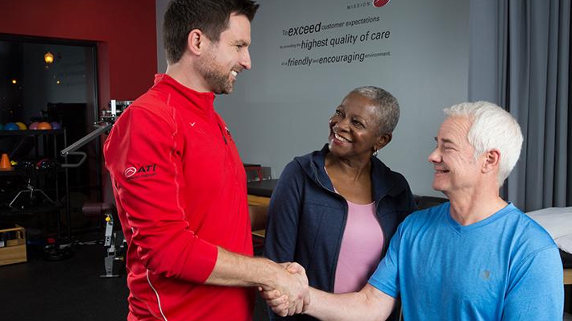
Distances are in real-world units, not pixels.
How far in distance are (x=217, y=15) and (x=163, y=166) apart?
0.45 meters

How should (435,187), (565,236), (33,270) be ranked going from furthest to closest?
(33,270)
(565,236)
(435,187)

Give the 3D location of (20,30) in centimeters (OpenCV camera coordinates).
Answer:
(-280, -137, 567)

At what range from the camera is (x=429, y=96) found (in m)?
4.21

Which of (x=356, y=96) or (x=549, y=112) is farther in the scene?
(x=549, y=112)

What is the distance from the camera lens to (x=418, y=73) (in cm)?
427

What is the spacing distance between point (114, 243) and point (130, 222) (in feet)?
13.9

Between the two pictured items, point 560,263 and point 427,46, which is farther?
point 427,46

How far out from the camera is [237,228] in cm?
143

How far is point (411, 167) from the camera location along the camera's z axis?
437 centimetres

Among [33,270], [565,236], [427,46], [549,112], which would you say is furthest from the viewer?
[33,270]

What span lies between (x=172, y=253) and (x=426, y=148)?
3351mm

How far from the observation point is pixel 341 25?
15.8 ft

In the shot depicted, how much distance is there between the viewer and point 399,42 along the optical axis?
4.40 metres

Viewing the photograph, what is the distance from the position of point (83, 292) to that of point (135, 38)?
11.0 feet

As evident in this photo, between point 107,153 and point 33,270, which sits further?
point 33,270

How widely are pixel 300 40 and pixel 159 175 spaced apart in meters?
4.23

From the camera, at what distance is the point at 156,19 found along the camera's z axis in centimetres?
674

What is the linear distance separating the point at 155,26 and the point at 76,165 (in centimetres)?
225

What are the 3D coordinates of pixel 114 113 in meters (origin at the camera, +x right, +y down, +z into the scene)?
(-1.67, -0.46, 5.26)

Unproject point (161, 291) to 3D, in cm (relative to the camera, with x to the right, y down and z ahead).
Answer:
(-31, 32, 133)

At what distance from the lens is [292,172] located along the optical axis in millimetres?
1749

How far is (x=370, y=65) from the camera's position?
4.61 metres
